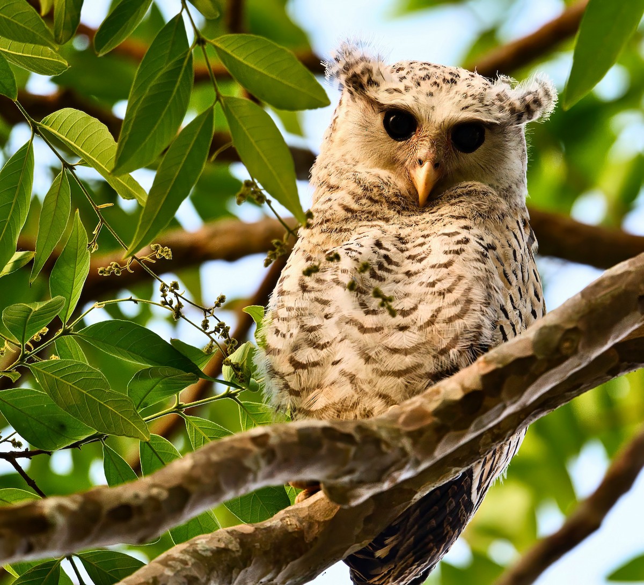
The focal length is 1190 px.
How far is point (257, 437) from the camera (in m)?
0.969
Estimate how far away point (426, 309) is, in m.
1.333
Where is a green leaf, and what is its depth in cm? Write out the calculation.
Pixel: (157, 99)
Opposite edges: (126, 172), (180, 16)
Size in pixels = sqrt((180 - 126)^2 + (172 - 16)^2) = 165 px
True size: about 14.0 cm
Depth = focal length * true size / size in pixels = 1190 * 14.0 / 165 = 101.0 cm
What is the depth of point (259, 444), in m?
0.966
